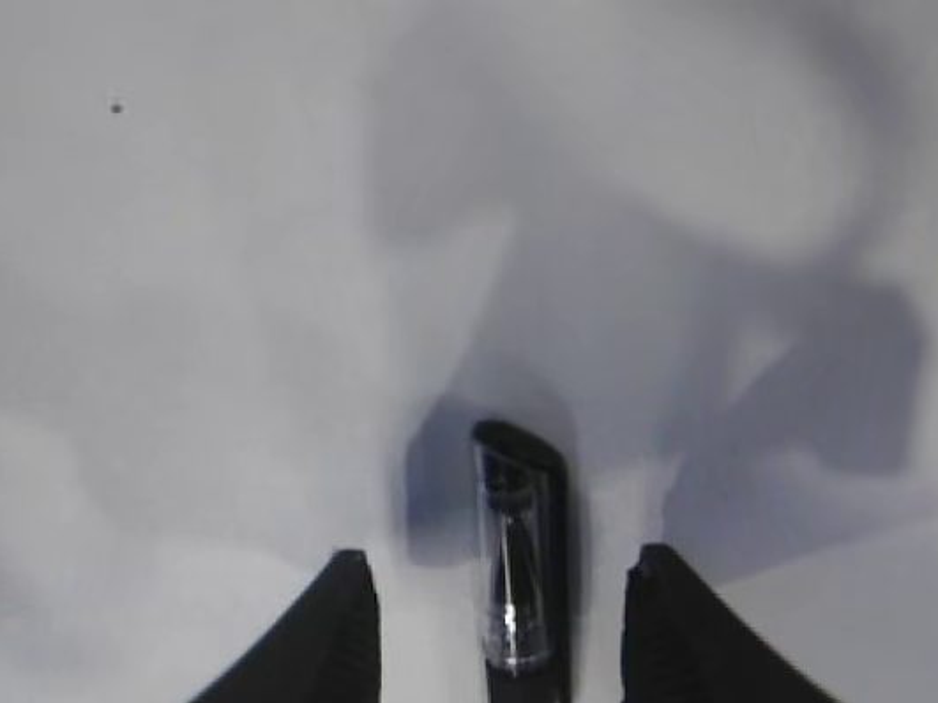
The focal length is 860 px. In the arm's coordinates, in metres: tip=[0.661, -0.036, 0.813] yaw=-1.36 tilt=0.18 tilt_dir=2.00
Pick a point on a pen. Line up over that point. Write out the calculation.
Pen: pixel (523, 617)
Where the gripper would land: (498, 561)
Gap right in the image ~ 0.003 m
Gap up in the image ~ -0.009 m
Image right, in the arm's axes = (cos(yaw), sin(yaw)) = (cos(-1.36), sin(-1.36)) = (0.209, -0.978)
Image up, in the arm's axes = (-sin(yaw), cos(yaw)) = (0.978, 0.209)
Move = gap right * image right + gap up * image up = 0.003 * (0.209, -0.978) + (-0.009) * (0.978, 0.209) = (-0.008, -0.005) m
Target = tip + move = (0.661, -0.036) + (-0.008, -0.005) = (0.653, -0.041) m
Length of the move = sqrt((-0.008)**2 + (-0.005)**2) = 0.009 m
Already lined up (within 0.02 m)? 0.009 < 0.02, so yes
